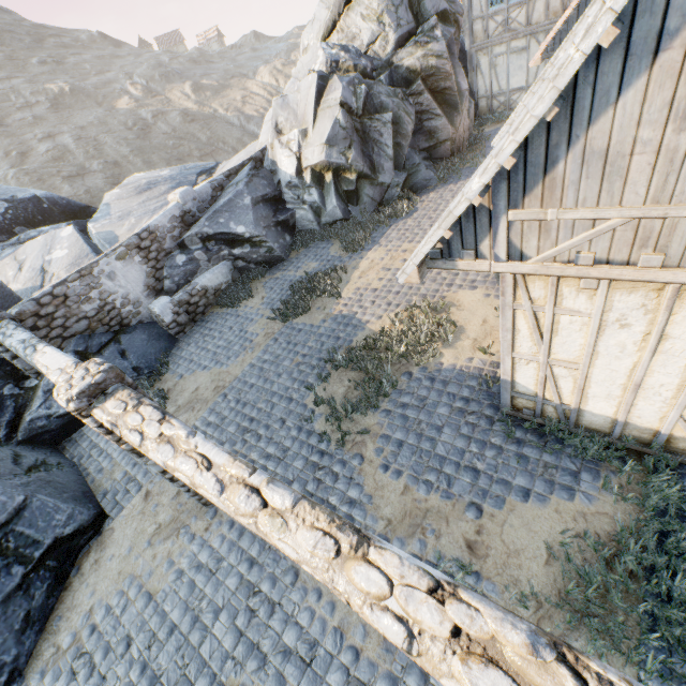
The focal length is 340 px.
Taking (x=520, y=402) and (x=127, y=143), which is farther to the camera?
(x=127, y=143)

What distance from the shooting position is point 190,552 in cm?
579

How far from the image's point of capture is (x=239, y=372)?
8828 millimetres

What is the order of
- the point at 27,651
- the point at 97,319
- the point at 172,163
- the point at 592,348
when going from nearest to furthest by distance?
1. the point at 592,348
2. the point at 27,651
3. the point at 97,319
4. the point at 172,163

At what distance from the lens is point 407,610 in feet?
6.36

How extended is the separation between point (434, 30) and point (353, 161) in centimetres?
571

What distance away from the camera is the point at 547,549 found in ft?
14.3

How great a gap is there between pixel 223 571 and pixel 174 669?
3.90 ft

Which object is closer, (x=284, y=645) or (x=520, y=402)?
(x=284, y=645)

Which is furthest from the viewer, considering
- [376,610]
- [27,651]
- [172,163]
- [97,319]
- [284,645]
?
[172,163]

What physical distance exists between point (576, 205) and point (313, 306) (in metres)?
7.56

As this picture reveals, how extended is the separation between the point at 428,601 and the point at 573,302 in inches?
135

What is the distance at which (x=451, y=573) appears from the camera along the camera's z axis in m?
4.38

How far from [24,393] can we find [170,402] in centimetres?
379

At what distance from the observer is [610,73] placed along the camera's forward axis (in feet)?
7.70

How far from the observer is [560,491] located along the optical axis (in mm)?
4770

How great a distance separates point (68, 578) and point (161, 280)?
26.4 feet

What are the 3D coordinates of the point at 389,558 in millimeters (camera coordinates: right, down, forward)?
(293, 1358, 2156)

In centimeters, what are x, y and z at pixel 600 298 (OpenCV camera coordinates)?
(271, -47, 361)

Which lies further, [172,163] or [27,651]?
[172,163]

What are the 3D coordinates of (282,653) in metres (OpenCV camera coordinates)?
(-0.78, 4.01, 4.43)

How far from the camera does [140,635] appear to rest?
5102 millimetres

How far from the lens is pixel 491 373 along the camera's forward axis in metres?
6.48
